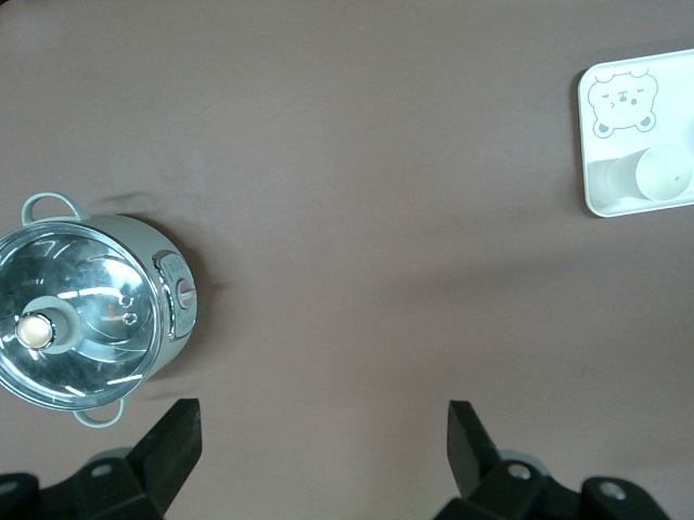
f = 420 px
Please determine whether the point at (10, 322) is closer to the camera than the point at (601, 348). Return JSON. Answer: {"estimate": true}
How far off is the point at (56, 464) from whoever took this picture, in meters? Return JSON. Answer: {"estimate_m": 0.69}
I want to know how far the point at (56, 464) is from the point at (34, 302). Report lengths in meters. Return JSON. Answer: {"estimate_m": 0.35}
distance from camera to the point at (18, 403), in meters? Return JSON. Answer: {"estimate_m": 0.67}
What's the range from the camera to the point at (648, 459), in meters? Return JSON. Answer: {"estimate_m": 0.70}
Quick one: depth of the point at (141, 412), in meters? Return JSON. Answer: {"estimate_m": 0.68}
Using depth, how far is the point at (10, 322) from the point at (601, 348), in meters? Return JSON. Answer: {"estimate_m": 0.85}
